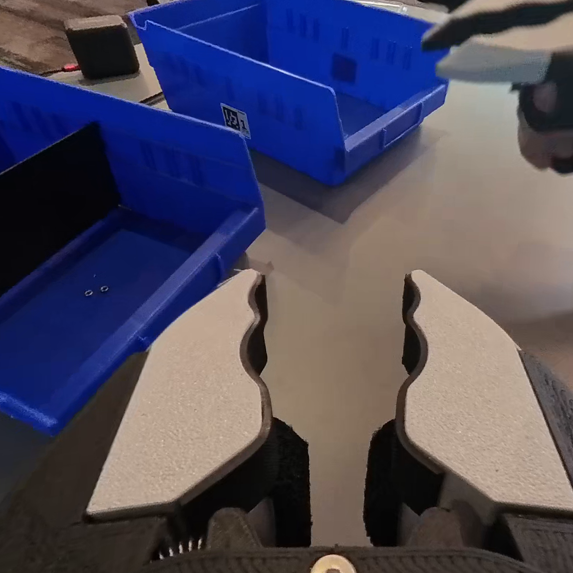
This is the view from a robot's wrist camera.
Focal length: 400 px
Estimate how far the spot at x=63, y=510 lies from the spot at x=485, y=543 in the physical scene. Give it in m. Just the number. 0.066
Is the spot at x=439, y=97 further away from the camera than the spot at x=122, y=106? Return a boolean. true
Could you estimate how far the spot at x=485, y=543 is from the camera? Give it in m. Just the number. 0.059
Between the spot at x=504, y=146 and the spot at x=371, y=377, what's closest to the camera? spot at x=371, y=377
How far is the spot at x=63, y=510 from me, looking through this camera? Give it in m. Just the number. 0.064
